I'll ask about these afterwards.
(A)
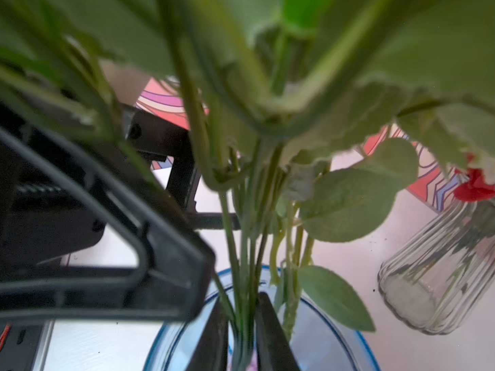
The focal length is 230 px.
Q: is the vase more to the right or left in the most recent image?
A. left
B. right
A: B
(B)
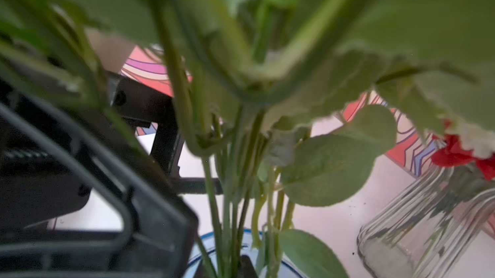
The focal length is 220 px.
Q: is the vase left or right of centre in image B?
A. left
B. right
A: B
